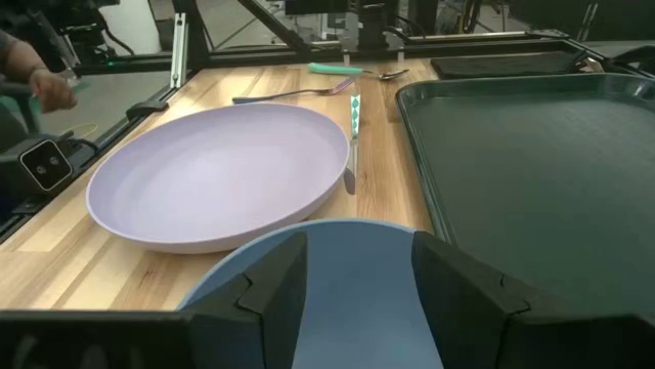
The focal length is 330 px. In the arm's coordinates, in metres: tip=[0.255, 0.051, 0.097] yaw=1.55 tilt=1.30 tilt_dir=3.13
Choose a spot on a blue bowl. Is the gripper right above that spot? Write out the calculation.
Blue bowl: at (348, 297)
Where the gripper would land: below the picture
Offset right in the picture ≈ -0.003 m
Offset up in the picture ≈ 0.040 m
Picture right, in the arm's axes = (cos(yaw), sin(yaw)) = (cos(1.55), sin(1.55)) = (0.021, 1.000)
Picture up, in the arm's axes = (-sin(yaw), cos(yaw)) = (-1.000, 0.021)
Move = offset right · picture right + offset up · picture up = -0.003 · (0.021, 1.000) + 0.040 · (-1.000, 0.021) = (-0.040, -0.002) m
New position = tip + move = (0.255, 0.051) + (-0.040, -0.002) = (0.215, 0.049) m
Distance to move = √((-0.040)² + (-0.002)²) = 0.040 m
Lined up (within 0.02 m)? 0.040 ≥ 0.02, so no
